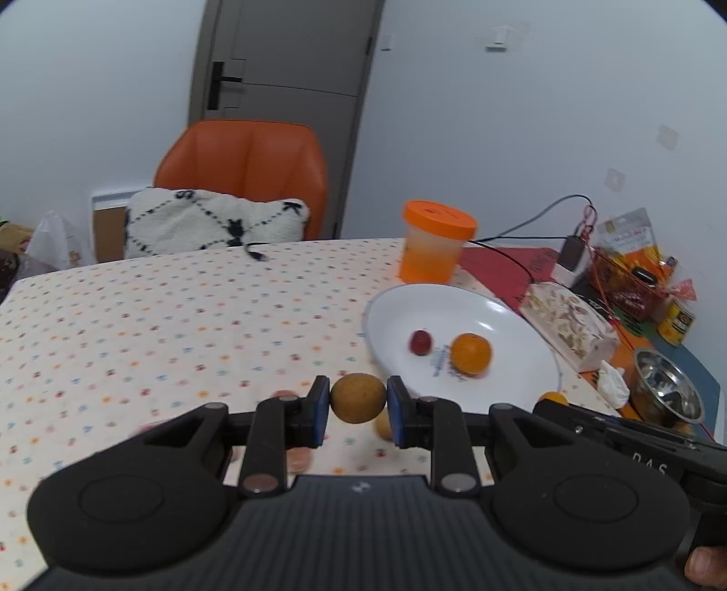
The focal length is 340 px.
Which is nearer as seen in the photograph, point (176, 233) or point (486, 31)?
point (176, 233)

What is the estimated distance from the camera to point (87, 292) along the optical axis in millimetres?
312

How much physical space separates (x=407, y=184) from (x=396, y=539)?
1434mm

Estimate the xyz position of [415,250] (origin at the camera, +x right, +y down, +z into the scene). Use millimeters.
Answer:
(71, -70, 434)

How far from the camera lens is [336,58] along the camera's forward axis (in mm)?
1336

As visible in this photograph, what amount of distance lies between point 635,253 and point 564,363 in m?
0.471

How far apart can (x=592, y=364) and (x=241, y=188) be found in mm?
867

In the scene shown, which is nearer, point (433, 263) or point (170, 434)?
point (170, 434)

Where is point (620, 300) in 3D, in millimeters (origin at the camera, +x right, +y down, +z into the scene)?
(560, -9, 573)

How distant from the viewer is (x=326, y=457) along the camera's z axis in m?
0.222

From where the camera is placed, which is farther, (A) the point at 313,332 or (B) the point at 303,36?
(B) the point at 303,36

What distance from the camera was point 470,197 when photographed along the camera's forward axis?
42.76 inches

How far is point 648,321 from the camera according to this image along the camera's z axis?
0.552m

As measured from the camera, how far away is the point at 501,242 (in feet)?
3.233

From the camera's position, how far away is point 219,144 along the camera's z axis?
76.8cm

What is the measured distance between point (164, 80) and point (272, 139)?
84.6cm

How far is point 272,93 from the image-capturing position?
51.47 inches

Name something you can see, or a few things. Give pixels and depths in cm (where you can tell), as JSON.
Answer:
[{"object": "white plate", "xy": [509, 391], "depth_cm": 30.0}, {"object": "steel bowl", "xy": [668, 387]}, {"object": "red fruit", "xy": [420, 342], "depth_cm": 32.0}, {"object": "small brown round fruit", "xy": [358, 398], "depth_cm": 13.6}, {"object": "orange chair", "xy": [248, 168], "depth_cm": 81.7}]
